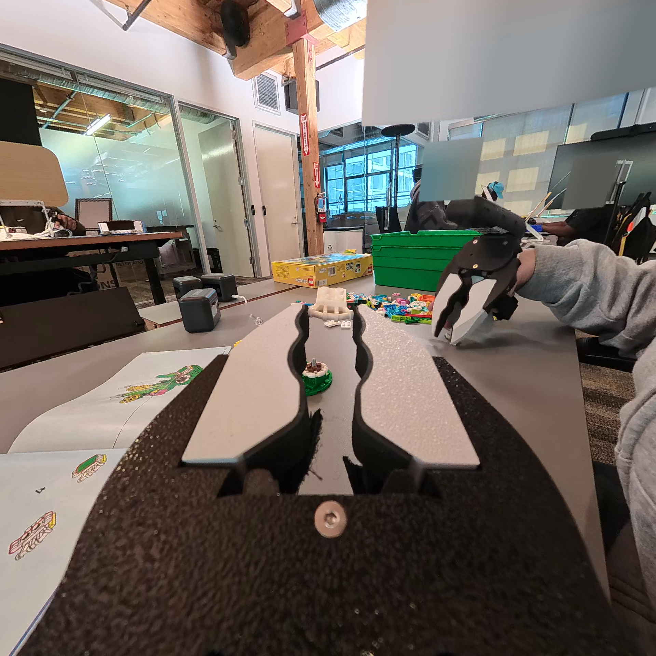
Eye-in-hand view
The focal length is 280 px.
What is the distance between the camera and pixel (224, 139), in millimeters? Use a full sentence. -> Pixel (224, 139) is at a depth of 4181 millimeters.
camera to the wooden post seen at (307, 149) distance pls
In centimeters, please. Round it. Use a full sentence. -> The distance between the lens and the wooden post seen at (307, 149) is 357 centimeters.
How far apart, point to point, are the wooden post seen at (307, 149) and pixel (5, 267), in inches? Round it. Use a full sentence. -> In the real scene, the wooden post seen at (307, 149) and pixel (5, 267) are separated by 132 inches, point to point.
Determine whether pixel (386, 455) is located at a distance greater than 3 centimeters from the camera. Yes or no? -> yes
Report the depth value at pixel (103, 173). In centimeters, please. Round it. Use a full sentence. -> The distance from the camera to pixel (103, 173) is 306 centimeters.
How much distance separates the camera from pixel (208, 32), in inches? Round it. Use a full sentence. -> Pixel (208, 32) sits 136 inches from the camera.
